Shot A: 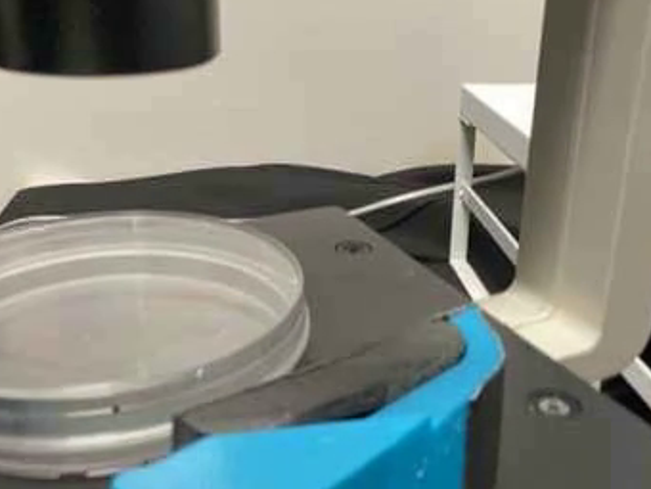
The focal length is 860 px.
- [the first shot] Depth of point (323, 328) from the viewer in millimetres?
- I'd estimate 216 mm.
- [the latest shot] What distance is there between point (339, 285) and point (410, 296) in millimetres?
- About 20 mm.
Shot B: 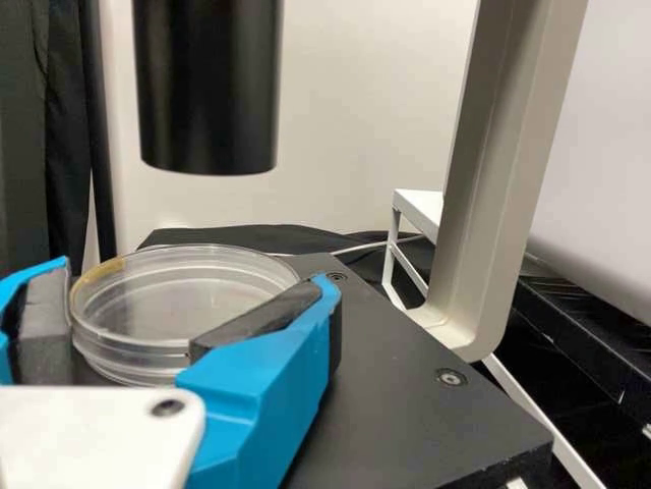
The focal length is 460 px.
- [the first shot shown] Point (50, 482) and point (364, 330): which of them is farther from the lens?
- Point (364, 330).
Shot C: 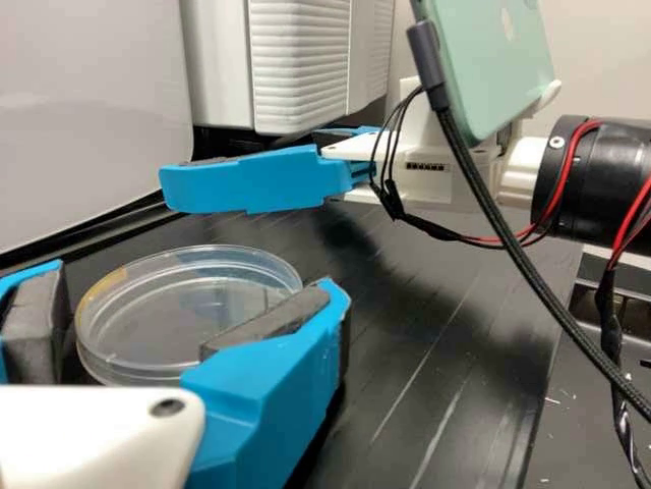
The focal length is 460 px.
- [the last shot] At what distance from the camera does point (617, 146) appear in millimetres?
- It's about 184 mm away.
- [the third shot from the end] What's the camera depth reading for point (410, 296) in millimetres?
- It's 232 mm away.
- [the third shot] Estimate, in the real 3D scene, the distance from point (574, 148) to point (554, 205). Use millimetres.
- Around 24 mm.
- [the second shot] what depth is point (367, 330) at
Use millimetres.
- I'd say 198 mm.
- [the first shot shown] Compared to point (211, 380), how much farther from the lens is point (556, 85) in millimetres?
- Something like 46 mm.
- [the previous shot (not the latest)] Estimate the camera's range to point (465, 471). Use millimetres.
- It's about 133 mm away.
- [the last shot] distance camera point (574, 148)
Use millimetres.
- Estimated at 189 mm.
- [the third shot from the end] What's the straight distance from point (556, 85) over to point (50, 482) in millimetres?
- approx 150 mm
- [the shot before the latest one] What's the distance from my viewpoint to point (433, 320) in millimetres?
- Approximately 224 mm.
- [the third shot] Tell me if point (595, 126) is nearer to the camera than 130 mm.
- no
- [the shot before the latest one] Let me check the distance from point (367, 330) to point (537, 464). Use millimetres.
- Close to 78 mm.
